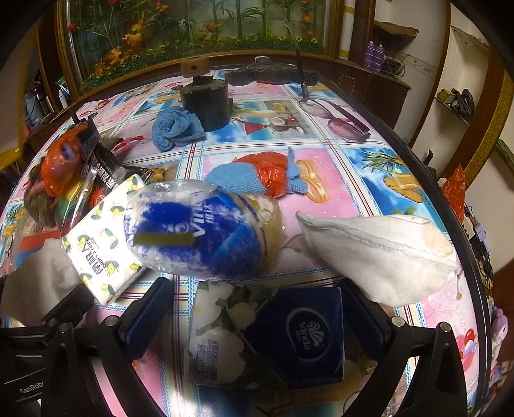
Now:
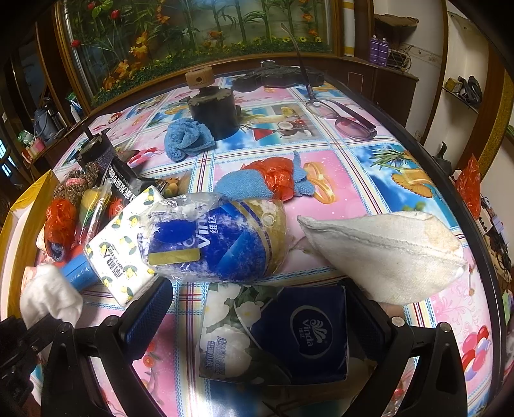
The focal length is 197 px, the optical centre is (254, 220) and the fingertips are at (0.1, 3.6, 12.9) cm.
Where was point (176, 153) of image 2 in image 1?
[163, 142]
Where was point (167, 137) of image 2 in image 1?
[155, 125]
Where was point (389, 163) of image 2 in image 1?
[381, 166]
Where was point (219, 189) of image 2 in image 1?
[210, 181]
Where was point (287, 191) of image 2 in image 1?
[280, 188]
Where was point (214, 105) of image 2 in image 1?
[206, 95]
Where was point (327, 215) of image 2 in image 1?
[320, 214]
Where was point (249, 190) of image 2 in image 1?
[242, 184]
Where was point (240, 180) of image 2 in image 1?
[232, 173]
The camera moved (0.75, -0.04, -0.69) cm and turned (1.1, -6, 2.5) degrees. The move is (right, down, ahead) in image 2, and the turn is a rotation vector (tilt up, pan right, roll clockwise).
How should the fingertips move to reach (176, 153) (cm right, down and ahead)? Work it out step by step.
In image 1: (163, 142)
Lens distortion: too large to triangulate
Depth by eye ≈ 20.3 cm
Right of the camera ≈ -8.9 cm
Down from the camera ≈ -7.7 cm
Offset = (right, down, depth) - fingertips = (-8.9, -7.7, 20.3) - (0.1, 3.6, 12.9) = (-9.0, -11.3, 7.4) cm
If I closed now, would that point be between the fingertips? no
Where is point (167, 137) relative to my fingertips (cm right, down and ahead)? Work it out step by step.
In image 1: (155, 125)
Lens distortion: too large to triangulate
Depth by eye ≈ 20.3 cm
Right of the camera ≈ -10.3 cm
Down from the camera ≈ -10.0 cm
Offset = (right, down, depth) - fingertips = (-10.3, -10.0, 20.3) - (0.1, 3.6, 12.9) = (-10.4, -13.6, 7.4) cm
If I closed now, would that point be between the fingertips? no
